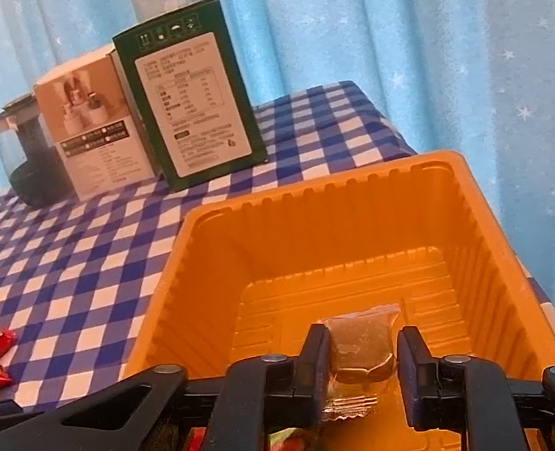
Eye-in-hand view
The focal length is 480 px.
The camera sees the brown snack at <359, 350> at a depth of 13.5 cm.
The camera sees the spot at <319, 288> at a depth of 35.9 cm.
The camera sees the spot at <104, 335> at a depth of 39.2 cm.
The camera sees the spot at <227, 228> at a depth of 37.6 cm.
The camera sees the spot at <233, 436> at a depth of 6.9 cm.
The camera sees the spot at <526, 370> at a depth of 18.1 cm.
